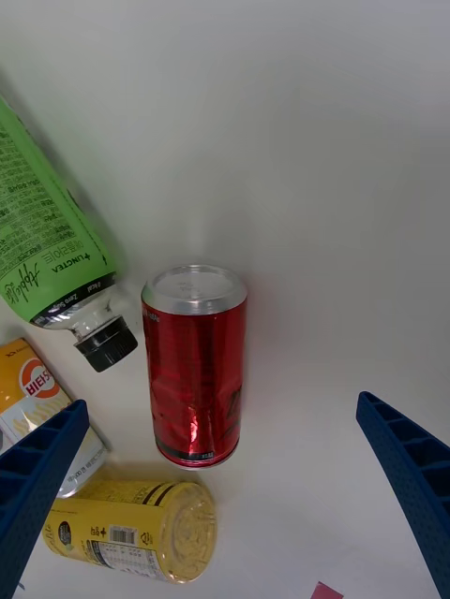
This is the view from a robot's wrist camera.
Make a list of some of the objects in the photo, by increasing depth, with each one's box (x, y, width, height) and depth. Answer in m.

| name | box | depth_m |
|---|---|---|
| red soda can | [142, 265, 105, 204] | 0.160 |
| green plastic bottle | [0, 98, 137, 274] | 0.187 |
| yellow plastic bottle | [42, 480, 175, 103] | 0.247 |
| orange and white can | [0, 339, 107, 159] | 0.289 |

